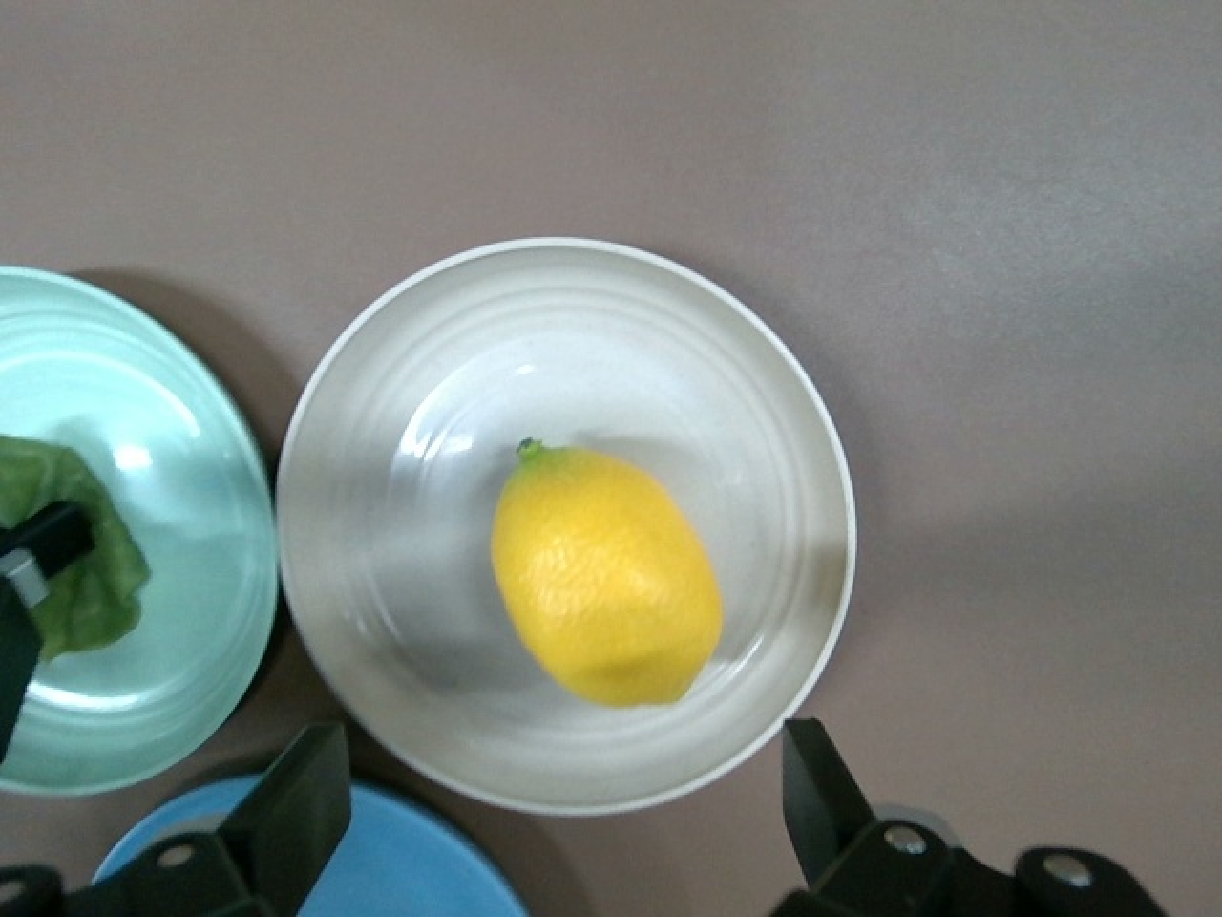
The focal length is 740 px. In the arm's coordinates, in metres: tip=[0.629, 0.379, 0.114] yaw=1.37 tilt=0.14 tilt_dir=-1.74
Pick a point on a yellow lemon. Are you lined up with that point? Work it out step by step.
Yellow lemon: at (608, 574)
Where the gripper would land: (599, 650)
Offset right in the picture ≈ 0.003 m
Offset up in the picture ≈ 0.023 m
Picture right, in the arm's axes = (cos(yaw), sin(yaw)) = (cos(1.37), sin(1.37)) = (0.199, 0.980)
Picture up, in the arm's axes = (-sin(yaw), cos(yaw)) = (-0.980, 0.199)
Move = offset right × picture right + offset up × picture up = 0.003 × (0.199, 0.980) + 0.023 × (-0.980, 0.199) = (-0.022, 0.008) m
Target = tip + move = (0.629, 0.379) + (-0.022, 0.008) = (0.607, 0.387) m
Distance to move = √((-0.022)² + 0.008²) = 0.023 m
Lined up (within 0.02 m)? 0.023 ≥ 0.02, so no
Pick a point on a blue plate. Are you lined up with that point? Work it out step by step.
Blue plate: at (392, 870)
Where the gripper would land: (599, 650)
Offset right in the picture ≈ -0.091 m
Offset up in the picture ≈ -0.113 m
Picture right, in the arm's axes = (cos(yaw), sin(yaw)) = (cos(1.37), sin(1.37)) = (0.199, 0.980)
Picture up, in the arm's axes = (-sin(yaw), cos(yaw)) = (-0.980, 0.199)
Move = offset right × picture right + offset up × picture up = -0.091 × (0.199, 0.980) + (-0.113) × (-0.980, 0.199) = (0.093, -0.112) m
Target = tip + move = (0.629, 0.379) + (0.093, -0.112) = (0.722, 0.267) m
Distance to move = √(0.093² + (-0.112)²) = 0.146 m
Lined up (within 0.02 m)? 0.146 ≥ 0.02, so no
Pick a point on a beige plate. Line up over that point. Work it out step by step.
Beige plate: at (380, 574)
Where the gripper would land: (599, 650)
Offset right in the picture ≈ -0.091 m
Offset up in the picture ≈ 0.005 m
Picture right, in the arm's axes = (cos(yaw), sin(yaw)) = (cos(1.37), sin(1.37)) = (0.199, 0.980)
Picture up, in the arm's axes = (-sin(yaw), cos(yaw)) = (-0.980, 0.199)
Move = offset right × picture right + offset up × picture up = -0.091 × (0.199, 0.980) + 0.005 × (-0.980, 0.199) = (-0.023, -0.088) m
Target = tip + move = (0.629, 0.379) + (-0.023, -0.088) = (0.606, 0.291) m
Distance to move = √((-0.023)² + (-0.088)²) = 0.091 m
Lined up already (within 0.02 m)? 0.091 ≥ 0.02, so no
